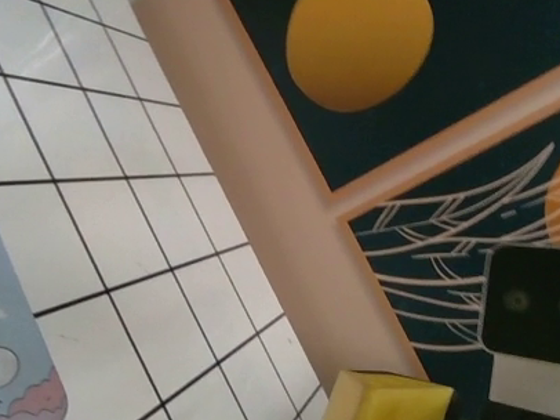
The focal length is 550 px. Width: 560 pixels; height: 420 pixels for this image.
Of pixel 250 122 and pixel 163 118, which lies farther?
pixel 250 122

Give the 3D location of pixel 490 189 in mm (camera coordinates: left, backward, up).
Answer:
(-242, -657, 22)

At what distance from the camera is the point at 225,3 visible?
2.467 ft

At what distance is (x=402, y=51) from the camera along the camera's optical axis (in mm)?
681

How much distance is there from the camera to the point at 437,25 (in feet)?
2.186

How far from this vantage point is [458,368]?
0.680m

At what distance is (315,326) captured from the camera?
73.0 centimetres

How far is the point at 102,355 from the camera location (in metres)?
0.385

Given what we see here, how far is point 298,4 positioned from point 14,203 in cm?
47.3

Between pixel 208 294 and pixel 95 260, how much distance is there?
151 mm

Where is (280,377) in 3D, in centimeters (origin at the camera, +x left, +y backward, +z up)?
(-0.1, -59.7, -18.7)

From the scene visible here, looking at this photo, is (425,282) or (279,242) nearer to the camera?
(425,282)

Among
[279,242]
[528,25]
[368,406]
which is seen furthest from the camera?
[279,242]

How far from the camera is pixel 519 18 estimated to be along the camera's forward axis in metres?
0.637

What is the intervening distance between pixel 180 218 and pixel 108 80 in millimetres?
169

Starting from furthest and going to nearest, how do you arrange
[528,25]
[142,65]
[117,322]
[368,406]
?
[142,65] → [528,25] → [117,322] → [368,406]

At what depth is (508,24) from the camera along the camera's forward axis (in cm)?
64.1

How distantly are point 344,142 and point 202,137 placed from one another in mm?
198

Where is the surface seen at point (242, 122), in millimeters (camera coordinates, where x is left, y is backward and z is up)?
(53, -750, 118)

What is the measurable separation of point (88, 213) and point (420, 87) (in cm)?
42.3

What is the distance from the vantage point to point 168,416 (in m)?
0.413

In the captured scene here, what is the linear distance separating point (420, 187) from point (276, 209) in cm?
18.5
